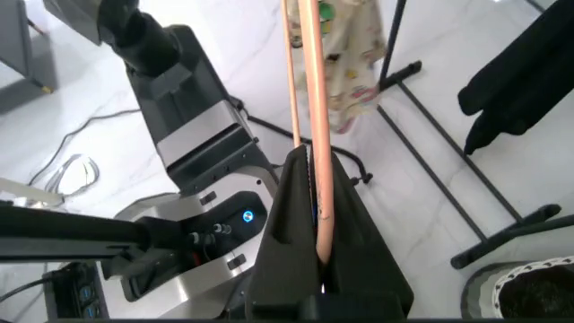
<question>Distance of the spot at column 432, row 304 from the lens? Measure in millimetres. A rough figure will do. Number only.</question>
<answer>943</answer>
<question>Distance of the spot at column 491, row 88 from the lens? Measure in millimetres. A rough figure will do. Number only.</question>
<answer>570</answer>
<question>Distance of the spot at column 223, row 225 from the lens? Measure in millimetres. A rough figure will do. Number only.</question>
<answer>446</answer>
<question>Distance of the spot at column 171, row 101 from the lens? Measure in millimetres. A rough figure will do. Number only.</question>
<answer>504</answer>
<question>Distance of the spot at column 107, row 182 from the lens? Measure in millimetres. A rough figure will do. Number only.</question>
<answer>1277</answer>
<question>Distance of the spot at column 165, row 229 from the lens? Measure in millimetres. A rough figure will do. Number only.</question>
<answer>339</answer>
